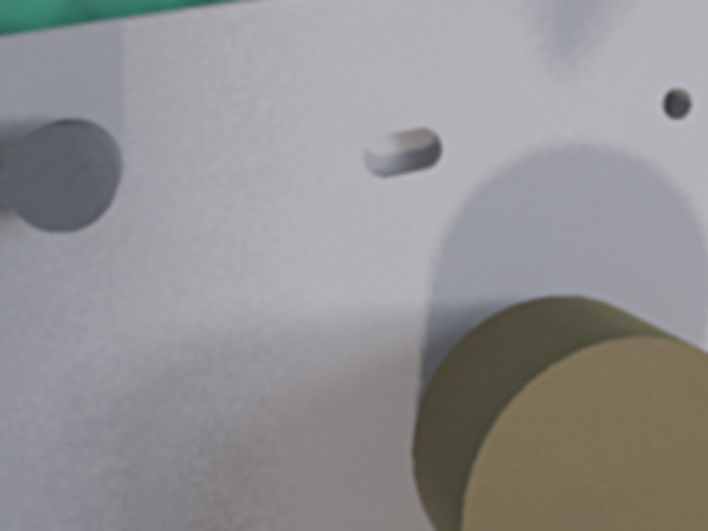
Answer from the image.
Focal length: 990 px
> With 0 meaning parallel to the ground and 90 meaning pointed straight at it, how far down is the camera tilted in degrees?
75
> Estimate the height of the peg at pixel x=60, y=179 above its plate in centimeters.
2
